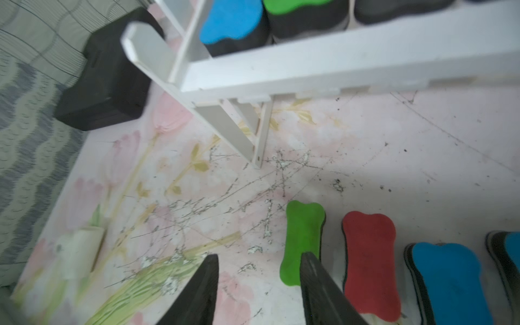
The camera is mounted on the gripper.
- Need the left-right offset of the green eraser at pixel column 302, row 233 wrt the fingertips.
- Right by 41 millimetres
- What's the approach distance from the fingertips to the green eraser at pixel column 302, row 233?
- 61 millimetres
